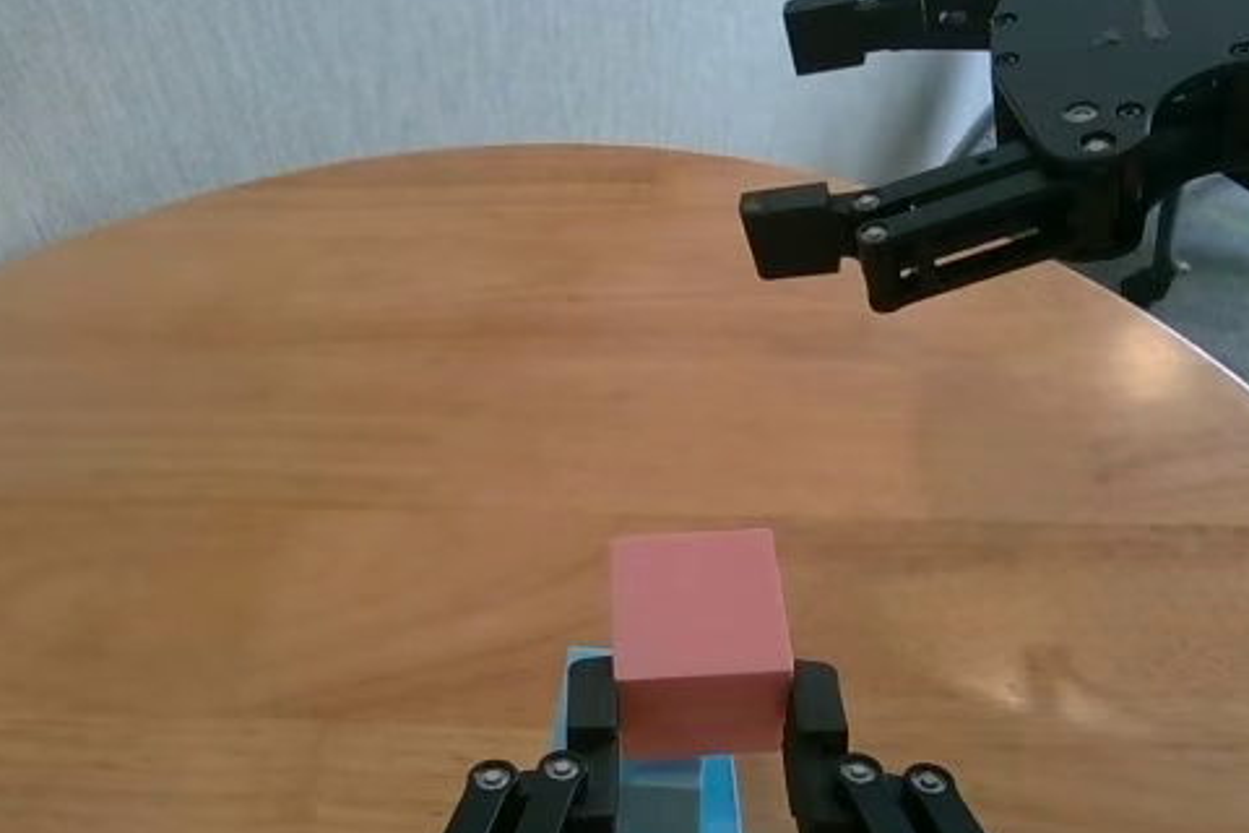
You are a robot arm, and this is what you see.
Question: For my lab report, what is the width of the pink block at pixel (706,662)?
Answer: ~2.9 centimetres.

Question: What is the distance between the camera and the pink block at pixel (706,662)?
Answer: ~17.3 centimetres.

